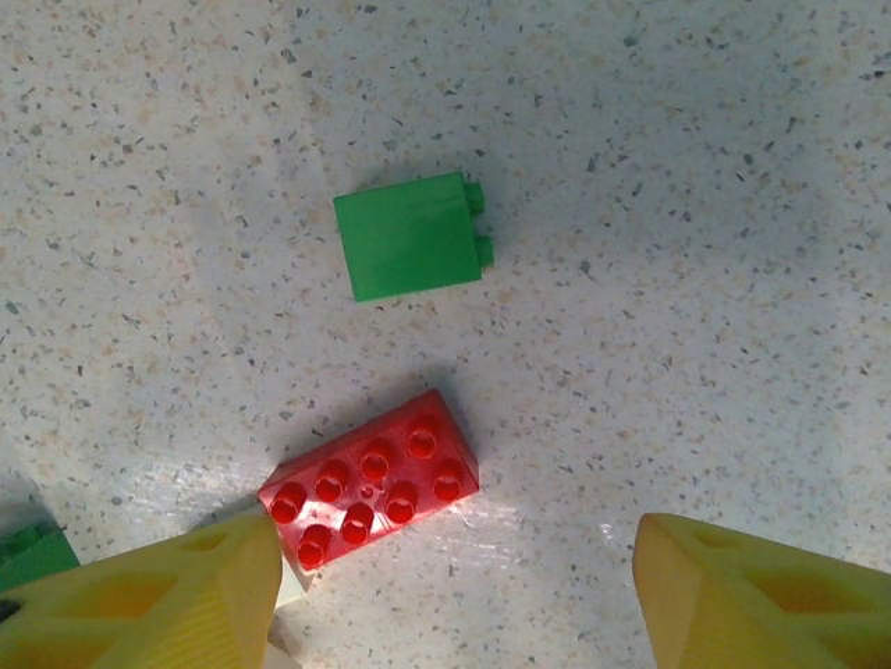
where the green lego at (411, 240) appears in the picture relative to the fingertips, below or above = above
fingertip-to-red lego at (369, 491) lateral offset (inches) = left 1.0
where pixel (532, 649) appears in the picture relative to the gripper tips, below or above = below
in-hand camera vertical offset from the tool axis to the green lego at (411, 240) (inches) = up 1.1
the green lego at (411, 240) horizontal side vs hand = left
